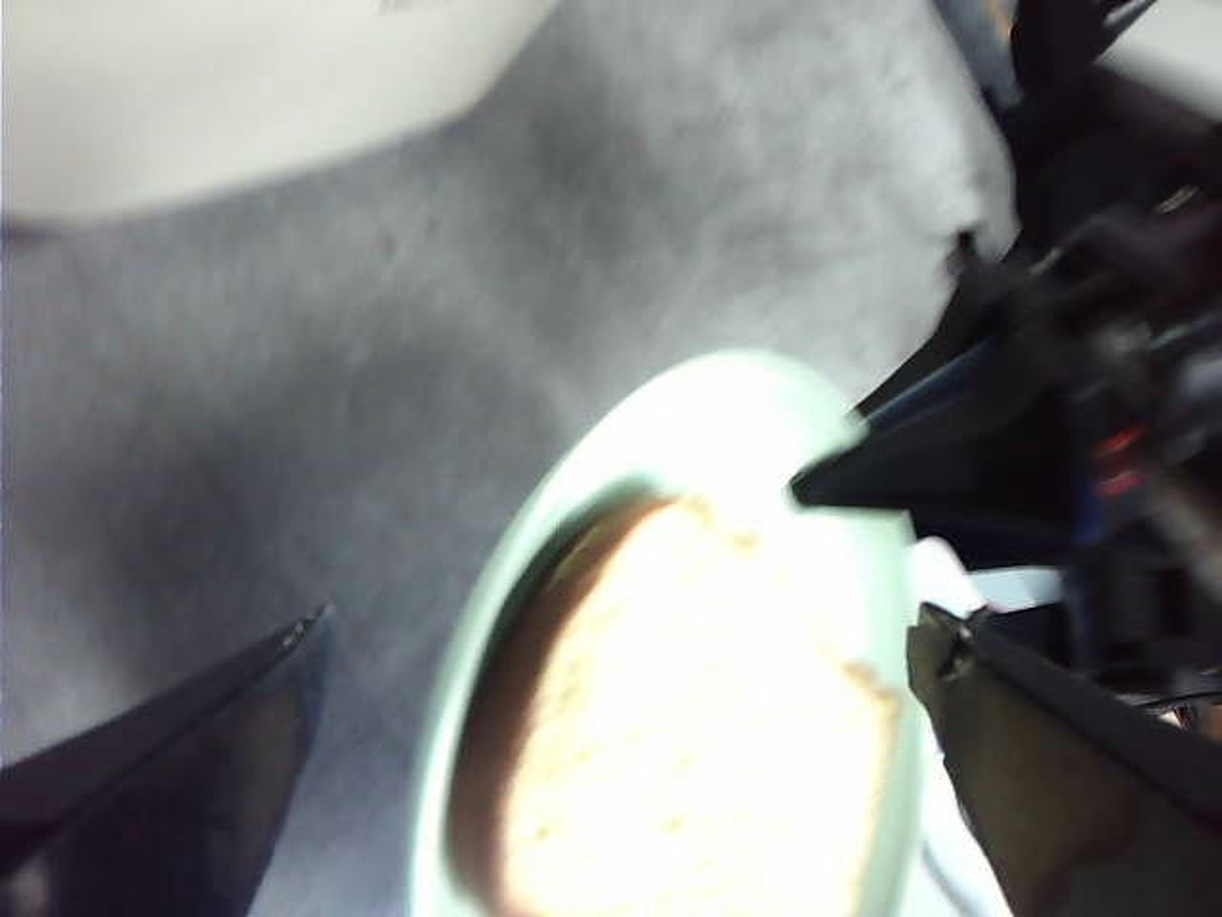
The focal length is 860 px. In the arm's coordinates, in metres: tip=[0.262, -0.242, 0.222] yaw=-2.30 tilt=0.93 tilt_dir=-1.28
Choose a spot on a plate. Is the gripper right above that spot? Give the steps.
Plate: at (480, 650)
Where the gripper would land: (567, 651)
Gap right in the image ≈ -0.013 m
Gap up in the image ≈ 0.000 m
Image right, in the arm's axes = (cos(yaw), sin(yaw)) = (cos(-2.30), sin(-2.30)) = (-0.666, -0.746)
Image up, in the arm's axes = (-sin(yaw), cos(yaw)) = (0.746, -0.666)
Move = gap right * image right + gap up * image up = -0.013 * (-0.666, -0.746) + 0.000 * (0.746, -0.666) = (0.009, 0.010) m
Target = tip + move = (0.262, -0.242) + (0.009, 0.010) = (0.271, -0.232) m
Length of the move = sqrt(0.009^2 + 0.010^2) = 0.013 m
Lined up (within 0.02 m)? 0.013 < 0.02, so yes
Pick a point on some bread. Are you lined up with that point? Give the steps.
Bread: at (690, 747)
Where the gripper would land: (567, 651)
Gap right in the image ≈ 0.032 m
Gap up in the image ≈ -0.013 m
Image right, in the arm's axes = (cos(yaw), sin(yaw)) = (cos(-2.30), sin(-2.30)) = (-0.666, -0.746)
Image up, in the arm's axes = (-sin(yaw), cos(yaw)) = (0.746, -0.666)
Move = gap right * image right + gap up * image up = 0.032 * (-0.666, -0.746) + (-0.013) * (0.746, -0.666) = (-0.031, -0.015) m
Target = tip + move = (0.262, -0.242) + (-0.031, -0.015) = (0.231, -0.257) m
Length of the move = sqrt((-0.031)^2 + (-0.015)^2) = 0.034 m
Lined up (within 0.02 m)? 0.034 >= 0.02, so no
